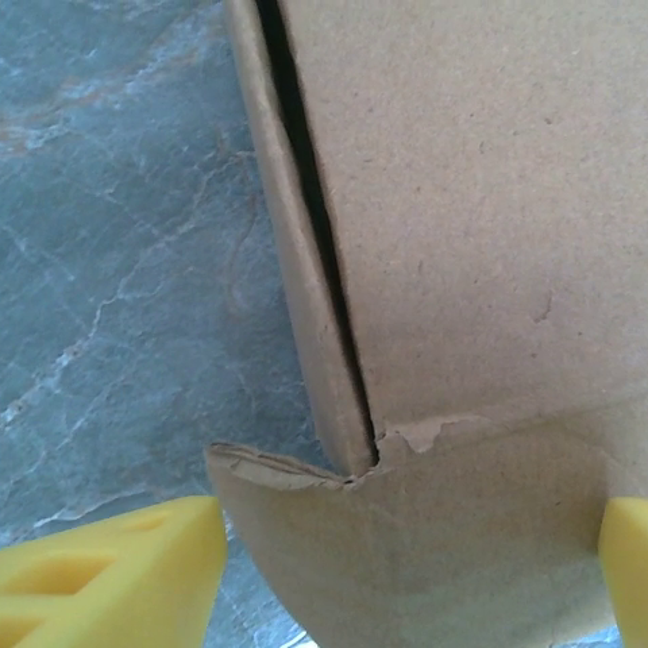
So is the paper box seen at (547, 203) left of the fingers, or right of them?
Right.

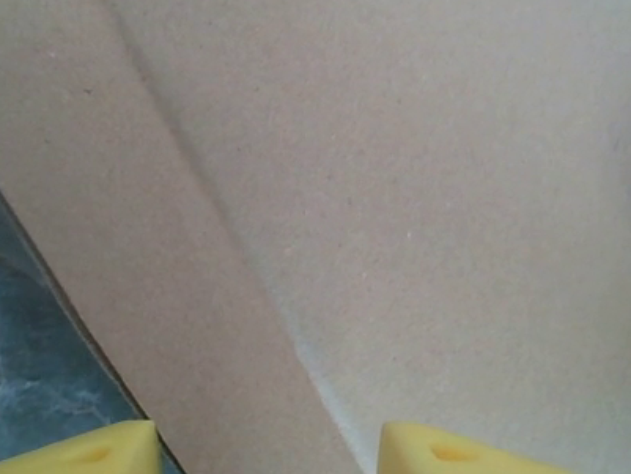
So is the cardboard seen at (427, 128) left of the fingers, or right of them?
Right.

